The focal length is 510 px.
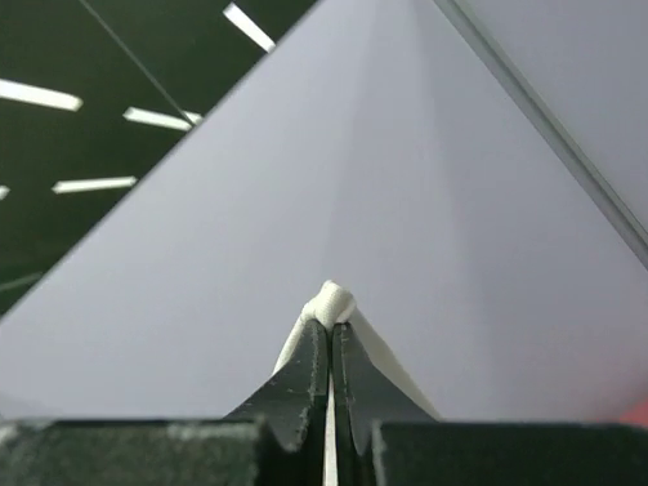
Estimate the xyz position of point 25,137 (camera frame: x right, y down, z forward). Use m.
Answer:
(-1.362, -0.480, 2.340)

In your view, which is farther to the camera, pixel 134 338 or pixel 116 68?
pixel 116 68

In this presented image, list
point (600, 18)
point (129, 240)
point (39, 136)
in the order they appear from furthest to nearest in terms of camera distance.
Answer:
point (39, 136) > point (129, 240) > point (600, 18)

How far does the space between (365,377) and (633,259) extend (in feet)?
2.956

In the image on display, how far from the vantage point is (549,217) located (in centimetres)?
84.2

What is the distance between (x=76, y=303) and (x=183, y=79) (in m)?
1.902

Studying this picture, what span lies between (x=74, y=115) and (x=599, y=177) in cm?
234.3

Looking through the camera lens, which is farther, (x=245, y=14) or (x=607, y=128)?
(x=245, y=14)

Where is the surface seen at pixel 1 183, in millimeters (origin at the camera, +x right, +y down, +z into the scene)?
(-1534, -281, 2436)

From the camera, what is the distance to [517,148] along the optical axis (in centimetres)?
82.9

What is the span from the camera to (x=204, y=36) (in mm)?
2480

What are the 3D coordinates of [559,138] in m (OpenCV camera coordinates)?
(0.373, -0.165, 0.795)

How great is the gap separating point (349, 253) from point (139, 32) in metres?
1.905

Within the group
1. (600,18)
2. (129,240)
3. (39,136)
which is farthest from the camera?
(39,136)

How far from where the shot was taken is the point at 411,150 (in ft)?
2.785

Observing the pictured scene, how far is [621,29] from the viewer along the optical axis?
28.81 inches

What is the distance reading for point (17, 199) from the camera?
8.385 ft

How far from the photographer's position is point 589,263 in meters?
0.848

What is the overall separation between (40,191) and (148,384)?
205.2 cm

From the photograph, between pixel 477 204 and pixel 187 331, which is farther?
pixel 187 331

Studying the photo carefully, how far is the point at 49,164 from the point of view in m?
2.532

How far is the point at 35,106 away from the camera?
226.1 centimetres

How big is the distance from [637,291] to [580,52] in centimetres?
41.2
